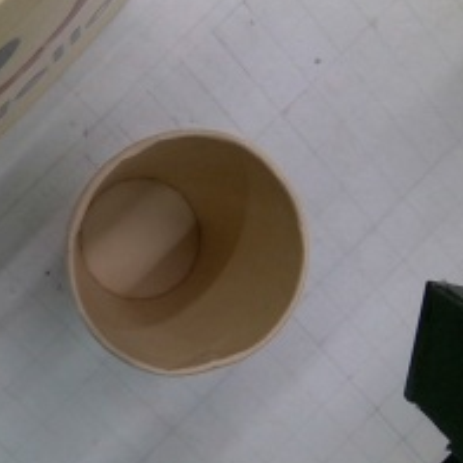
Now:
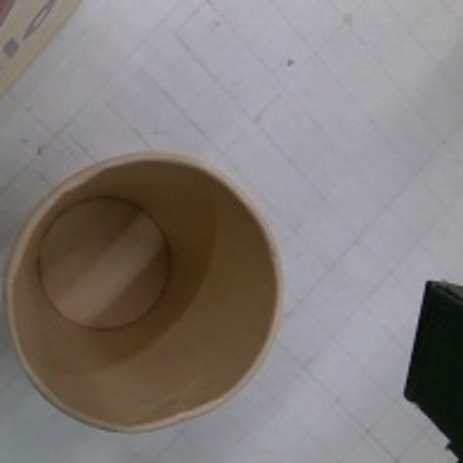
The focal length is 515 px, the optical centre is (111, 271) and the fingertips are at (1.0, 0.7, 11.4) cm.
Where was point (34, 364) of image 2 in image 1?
[88, 313]
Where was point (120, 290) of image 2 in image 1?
[153, 264]
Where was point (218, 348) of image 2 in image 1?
[247, 310]
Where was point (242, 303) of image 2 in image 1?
[269, 271]
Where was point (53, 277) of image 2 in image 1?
[92, 249]
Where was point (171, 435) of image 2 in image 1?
[193, 402]
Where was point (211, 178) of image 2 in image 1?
[249, 154]
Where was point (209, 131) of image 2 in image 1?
[240, 121]
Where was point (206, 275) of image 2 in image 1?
[235, 249]
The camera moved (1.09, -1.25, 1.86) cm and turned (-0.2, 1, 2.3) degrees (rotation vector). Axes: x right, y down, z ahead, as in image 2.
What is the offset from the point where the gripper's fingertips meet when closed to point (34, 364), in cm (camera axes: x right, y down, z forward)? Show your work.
In image 1: (88, 313)
Lens distortion: small
Corrected for the turn = (88, 313) rotated by (0.2, -1, -2.3) degrees = (81, 312)
Parallax in y = 312 - 364 = -52 px
Pixels from centre = 312 - 271 = 41 px
Depth = (focal length * move down - pixels from centre * move ahead) / parallax = (515 * (-1.25) - 41 * 1.86) / (-52) = (-643.75 - 76.26) / (-52) = -720.01 / (-52) = 13.8 cm
Right of the camera = (x - centre x) * depth / focal length = (34 - 111) * 13.8 / 515 = -2.1 cm
Down from the camera = (y - centre y) * depth / focal length = (364 - 271) * 13.8 / 515 = 2.5 cm
From the fingertips = (right, down, depth) - fingertips = (-2.1, 2.5, 13.8) - (1.0, 0.7, 11.4) = (-3.1, 1.8, 2.4) cm
Is that point where the fingertips would close? no
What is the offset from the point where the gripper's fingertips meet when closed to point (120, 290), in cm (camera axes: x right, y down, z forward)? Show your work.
In image 1: (153, 264)
Lens distortion: small
Corrected for the turn = (153, 264) rotated by (0.2, -1, -2.3) degrees = (144, 261)
Parallax in y = 261 - 290 = -29 px
Pixels from centre = 261 - 271 = -10 px
Depth = (focal length * move down - pixels from centre * move ahead) / parallax = (515 * (-1.25) - (-10) * 1.86) / (-29) = (-643.75 - (-18.6)) / (-29) = -625.15 / (-29) = 21.6 cm
Right of the camera = (x - centre x) * depth / focal length = (120 - 111) * 21.6 / 515 = 0.4 cm
Down from the camera = (y - centre y) * depth / focal length = (290 - 271) * 21.6 / 515 = 0.8 cm
From the fingertips = (right, down, depth) - fingertips = (0.4, 0.8, 21.6) - (1.0, 0.7, 11.4) = (-0.6, 0.1, 10.2) cm
Is that point where the fingertips would close? no
